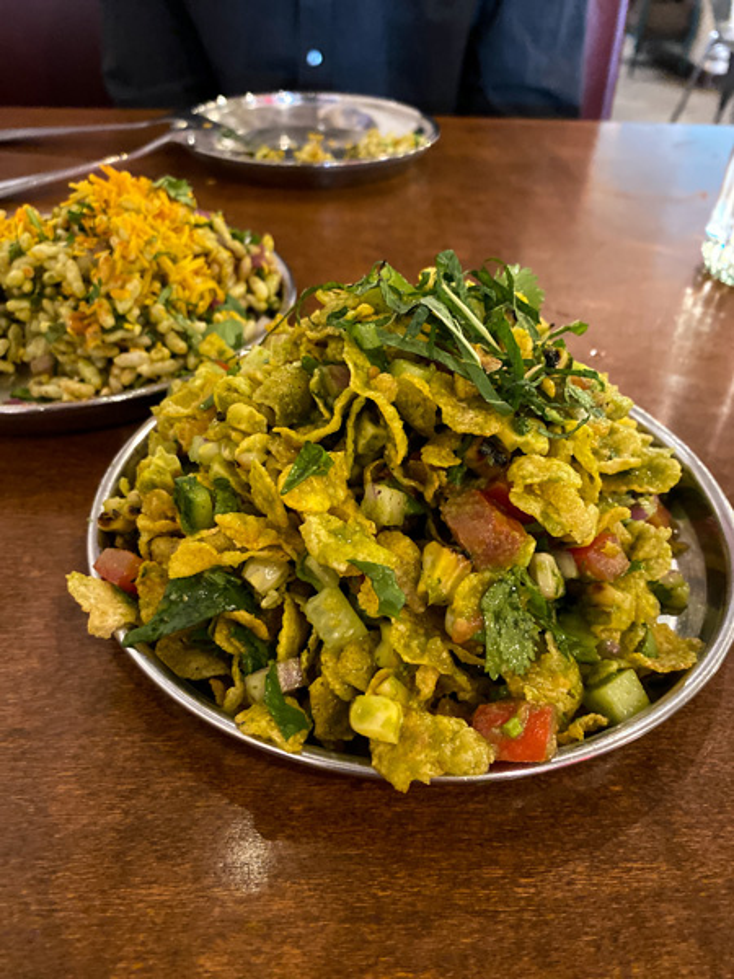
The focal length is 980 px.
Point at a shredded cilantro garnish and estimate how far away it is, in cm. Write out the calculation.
Location: (475, 340)
Edges: (305, 291), (602, 411)
Size in pixels = √((602 - 305)² + (411 - 291)²) = 320 px
Actual size ≈ 9.0 cm
Depth = focal length · actual size / size in pixels = 980 · 9.0 / 320 = 27.6 cm
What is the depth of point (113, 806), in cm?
26.2
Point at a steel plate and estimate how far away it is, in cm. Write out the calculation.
Location: (297, 124)
Edges: (186, 134), (437, 134)
Size in pixels = 437 - 186 = 251 px
Actual size ≈ 17.0 cm
Depth = focal length · actual size / size in pixels = 980 · 17.0 / 251 = 66.4 cm
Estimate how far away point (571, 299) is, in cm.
50.4
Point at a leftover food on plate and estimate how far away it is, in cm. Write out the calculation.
Location: (402, 531)
Edges: (108, 506), (671, 555)
Size in pixels = √((671 - 108)² + (555 - 506)²) = 565 px
Actual size ≈ 15.4 cm
Depth = focal length · actual size / size in pixels = 980 · 15.4 / 565 = 26.7 cm
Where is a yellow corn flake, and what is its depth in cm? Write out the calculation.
Location: (379, 400)
Edges: (346, 340), (403, 457)
Size in pixels = √((403 - 346)² + (457 - 340)²) = 130 px
Actual size ≈ 3.5 cm
Depth = focal length · actual size / size in pixels = 980 · 3.5 / 130 = 26.4 cm
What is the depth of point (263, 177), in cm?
60.4
